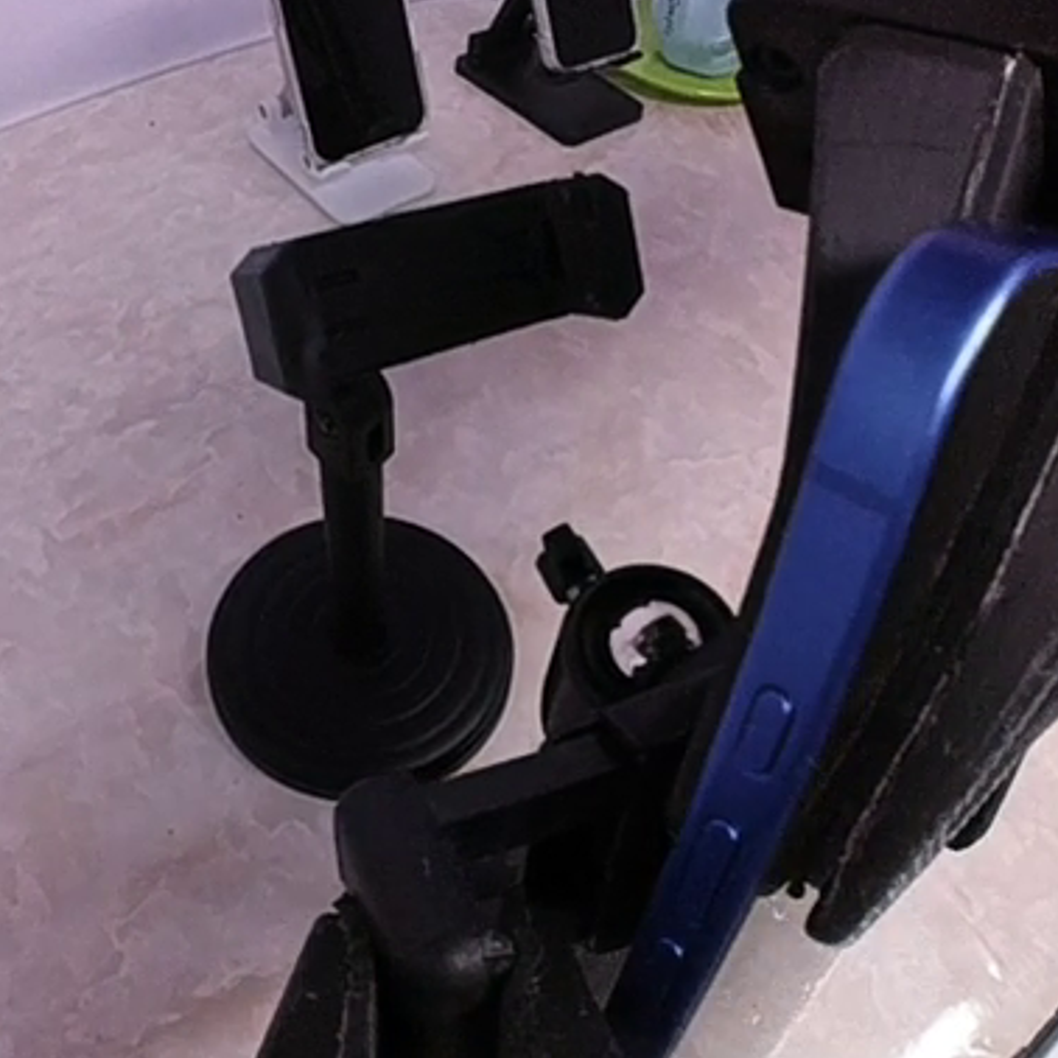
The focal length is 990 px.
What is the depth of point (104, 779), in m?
0.329
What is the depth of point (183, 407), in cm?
43.5
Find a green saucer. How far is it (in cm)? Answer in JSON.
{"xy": [650, 74], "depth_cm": 60.9}
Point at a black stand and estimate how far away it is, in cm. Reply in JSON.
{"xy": [575, 107], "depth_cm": 58.7}
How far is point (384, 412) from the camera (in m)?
0.248
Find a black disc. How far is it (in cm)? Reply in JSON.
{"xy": [320, 717], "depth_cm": 33.3}
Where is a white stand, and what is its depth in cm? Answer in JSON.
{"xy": [370, 186], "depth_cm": 52.8}
